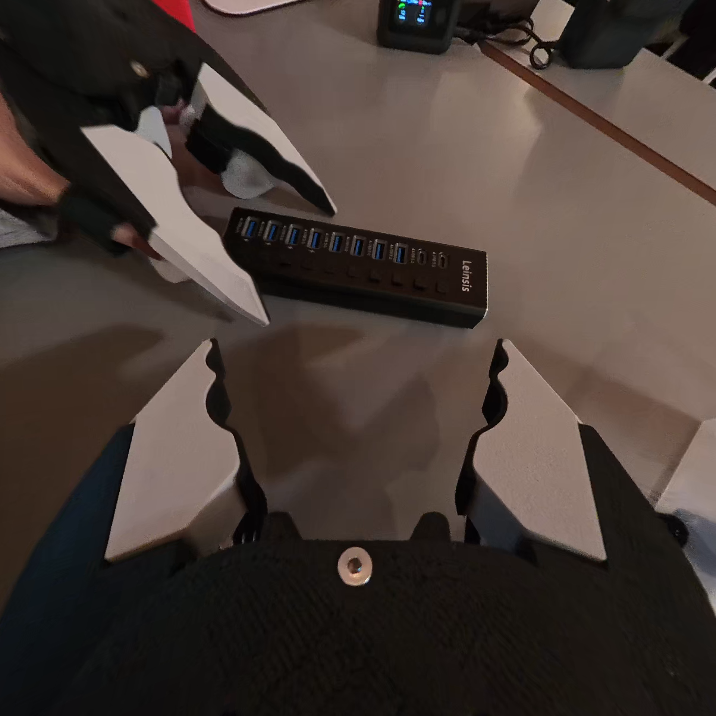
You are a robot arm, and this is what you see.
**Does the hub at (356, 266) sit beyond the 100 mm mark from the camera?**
Yes

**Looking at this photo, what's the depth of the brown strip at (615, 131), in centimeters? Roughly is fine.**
The depth is 29 cm.

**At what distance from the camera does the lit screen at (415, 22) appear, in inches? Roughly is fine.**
It's about 11 in away.

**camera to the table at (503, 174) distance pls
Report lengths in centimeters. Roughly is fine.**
I'd say 26 cm.

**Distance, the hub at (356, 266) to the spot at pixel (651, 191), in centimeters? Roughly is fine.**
About 29 cm apart.

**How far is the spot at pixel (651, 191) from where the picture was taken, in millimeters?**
Approximately 264 mm.

